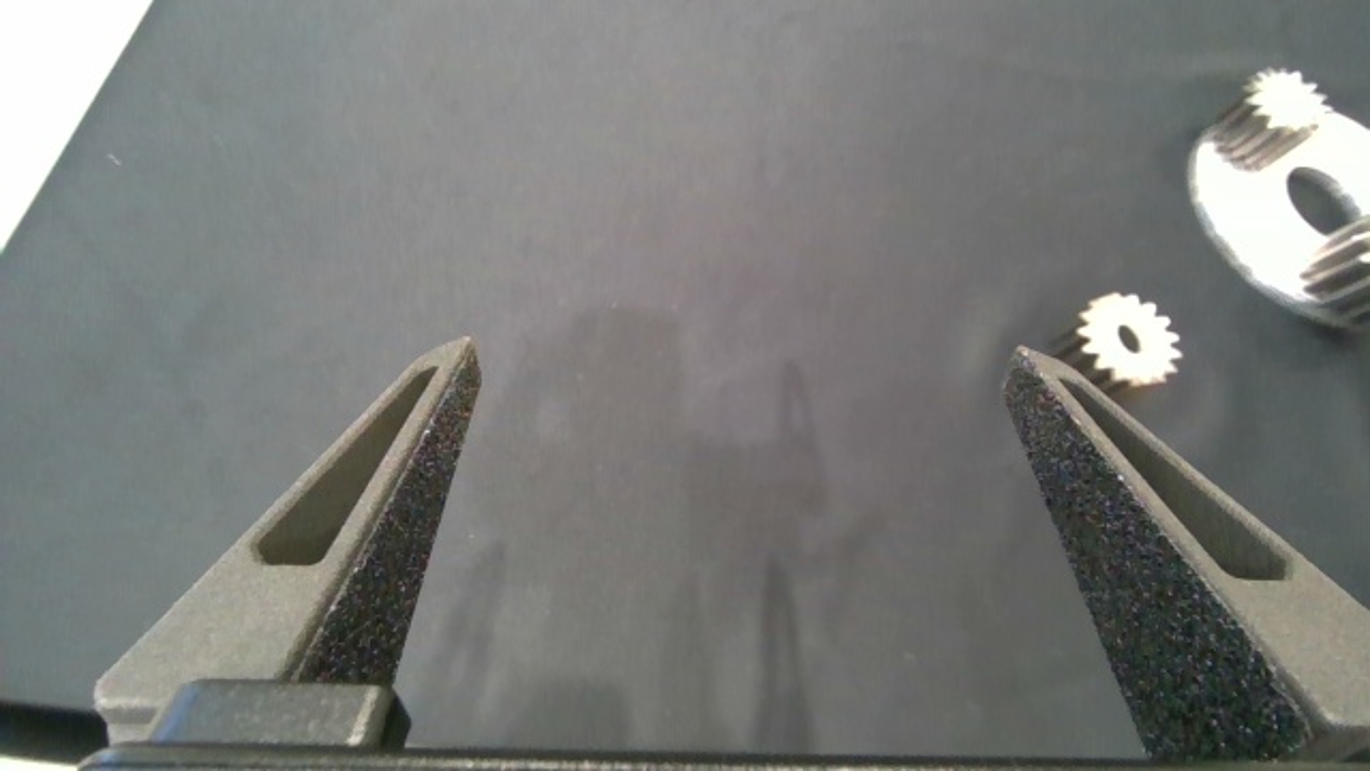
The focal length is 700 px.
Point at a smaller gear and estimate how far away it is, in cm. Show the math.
Position in the image: (1120, 350)
Edge pixels: (1082, 315), (1169, 374)
Size in pixels = √((1169 - 1082)² + (374 - 315)²) = 105 px
Actual size ≈ 4.2 cm
Distance from the camera = focal length × actual size / size in pixels = 700 × 4.2 / 105 = 28.0 cm
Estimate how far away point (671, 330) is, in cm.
28.4
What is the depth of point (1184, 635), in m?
0.078
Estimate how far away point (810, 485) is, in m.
0.268
